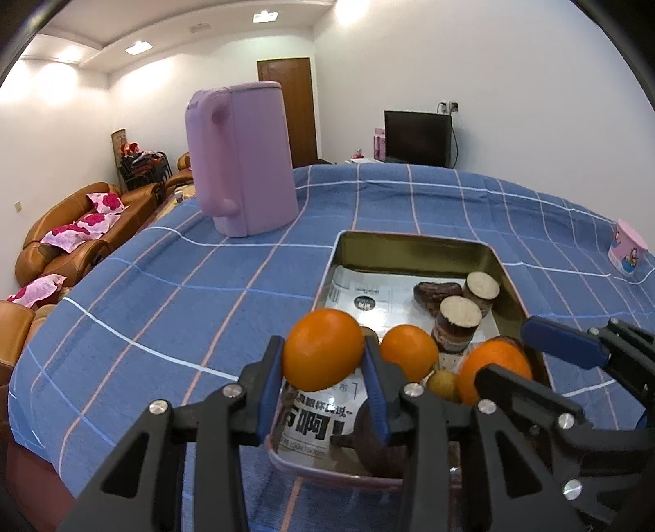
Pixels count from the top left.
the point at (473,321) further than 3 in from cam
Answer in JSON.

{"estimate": true}

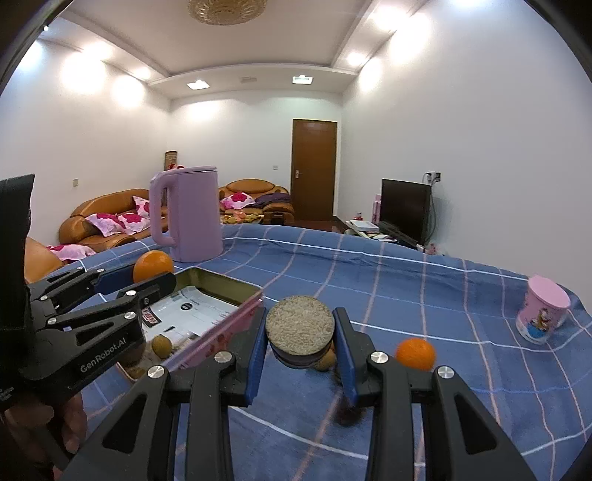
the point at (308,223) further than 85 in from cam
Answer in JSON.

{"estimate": true}

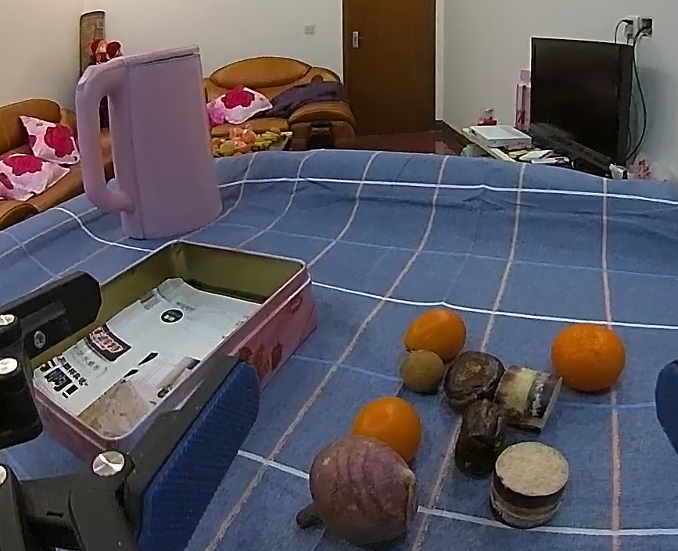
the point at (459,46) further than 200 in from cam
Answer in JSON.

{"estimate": false}

